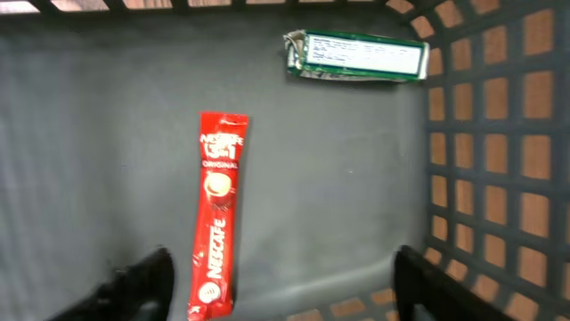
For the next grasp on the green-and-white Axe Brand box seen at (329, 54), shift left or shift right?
right
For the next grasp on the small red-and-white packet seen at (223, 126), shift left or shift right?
left
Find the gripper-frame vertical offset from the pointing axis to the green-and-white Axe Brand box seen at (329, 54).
2.0 inches up
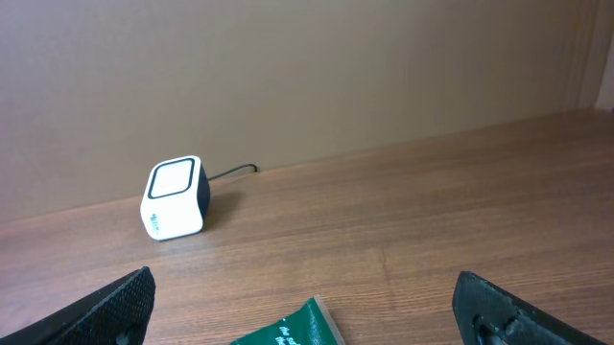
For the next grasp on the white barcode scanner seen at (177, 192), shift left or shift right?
left
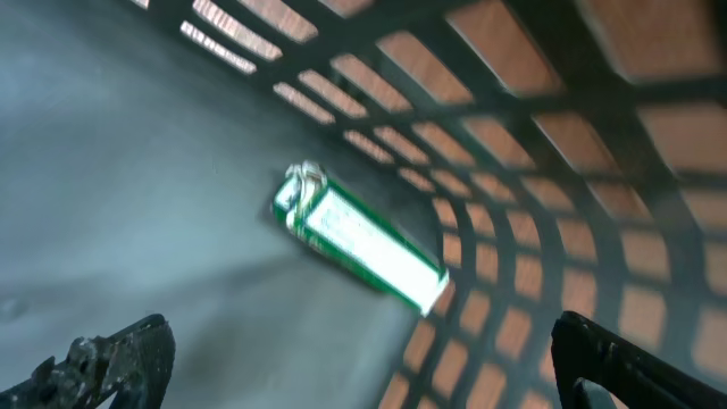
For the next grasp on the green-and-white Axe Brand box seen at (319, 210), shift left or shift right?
left
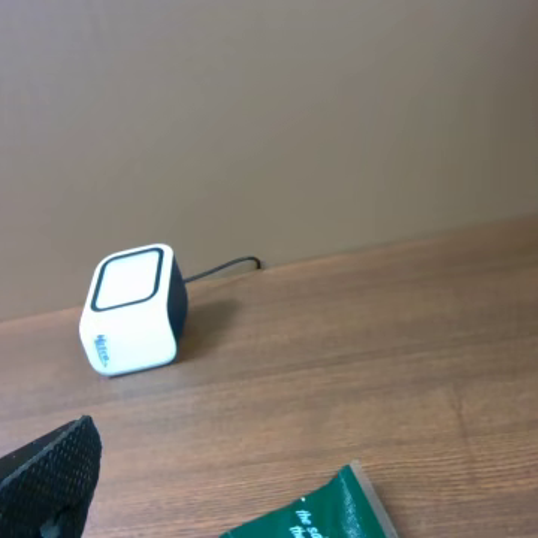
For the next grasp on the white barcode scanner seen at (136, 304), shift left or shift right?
left
